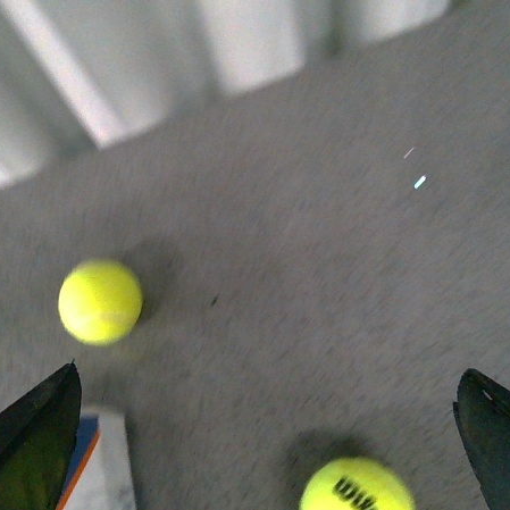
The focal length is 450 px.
gripper to the tennis ball at pixel [354, 502]: go left or go right? From what I can see, right.
Along the direction of approach, how far does the tennis ball at pixel [354, 502] lie ahead of the tips (cm)? Around 7.9 cm to go.
